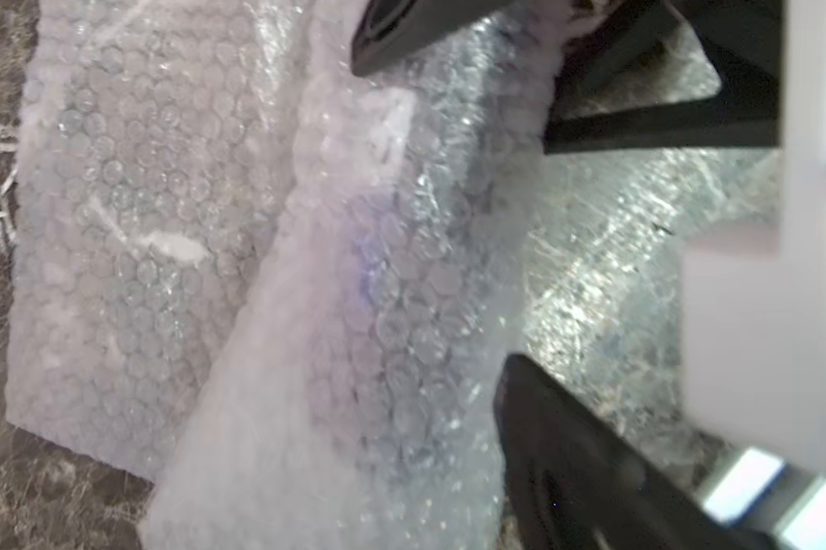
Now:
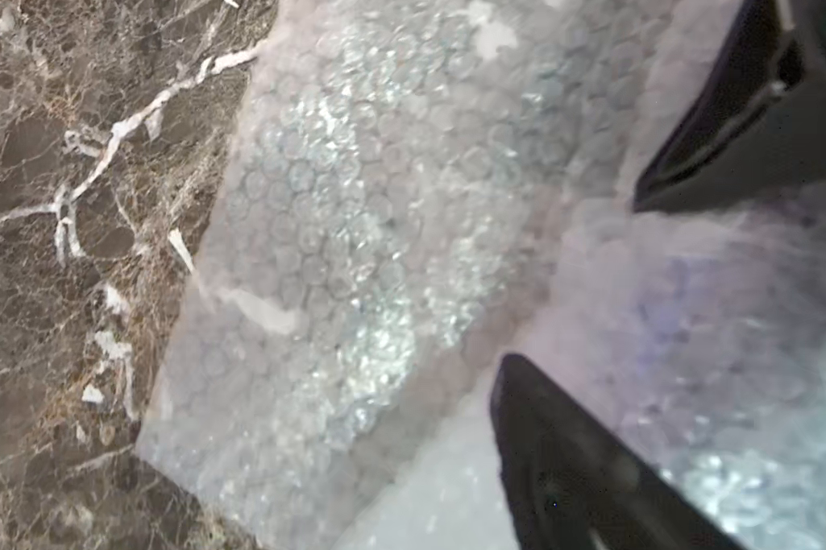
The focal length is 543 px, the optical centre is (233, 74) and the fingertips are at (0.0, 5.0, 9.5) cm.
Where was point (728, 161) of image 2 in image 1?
[420, 10]
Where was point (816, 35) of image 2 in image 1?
out of view
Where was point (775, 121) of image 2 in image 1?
out of view
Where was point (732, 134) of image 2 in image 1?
out of view
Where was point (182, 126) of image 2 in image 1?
[80, 102]
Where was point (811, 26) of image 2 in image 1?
out of view
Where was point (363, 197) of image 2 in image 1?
[240, 124]
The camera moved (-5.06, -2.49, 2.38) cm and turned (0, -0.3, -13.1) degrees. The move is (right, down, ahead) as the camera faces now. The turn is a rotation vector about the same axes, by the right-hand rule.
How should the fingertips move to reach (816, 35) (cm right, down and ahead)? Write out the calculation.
Match in image 1: out of view, so can't triangulate
Depth by eye: about 10.5 cm
Right of the camera = (x - centre x) * depth / focal length = (816 - 233) * 10.5 / 543 = 11.3 cm
Down from the camera = (y - centre y) * depth / focal length = (35 - 74) * 10.5 / 543 = -0.8 cm
From the fingertips = (right, down, depth) - fingertips = (11.3, -0.8, 10.5) - (0.0, 5.0, 9.5) = (11.3, -5.8, 1.0) cm
Would the fingertips close on that exact spot? no
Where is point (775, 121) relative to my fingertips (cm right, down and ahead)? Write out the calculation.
Match in image 1: out of view, so can't triangulate
Depth by eye: about 11.2 cm
Right of the camera = (x - centre x) * depth / focal length = (775 - 233) * 11.2 / 543 = 11.2 cm
Down from the camera = (y - centre y) * depth / focal length = (121 - 74) * 11.2 / 543 = 1.0 cm
From the fingertips = (right, down, depth) - fingertips = (11.2, 1.0, 11.2) - (0.0, 5.0, 9.5) = (11.2, -4.0, 1.7) cm
Would the fingertips close on that exact spot? no
